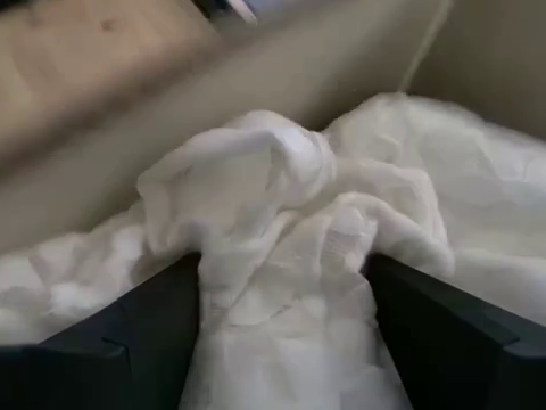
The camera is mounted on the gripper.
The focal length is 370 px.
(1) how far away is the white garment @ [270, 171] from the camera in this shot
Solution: Roughly 97 mm from the viewpoint.
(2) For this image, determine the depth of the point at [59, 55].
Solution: Roughly 346 mm.
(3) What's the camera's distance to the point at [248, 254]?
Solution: Estimated at 89 mm.
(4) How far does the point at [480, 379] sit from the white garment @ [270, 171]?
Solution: Roughly 62 mm in a straight line.
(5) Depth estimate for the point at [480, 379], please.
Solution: The depth is 64 mm.
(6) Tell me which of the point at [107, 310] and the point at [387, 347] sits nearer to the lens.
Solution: The point at [107, 310] is closest.
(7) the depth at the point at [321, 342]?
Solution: Looks like 88 mm.
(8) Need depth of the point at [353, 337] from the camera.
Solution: I'd say 90 mm.
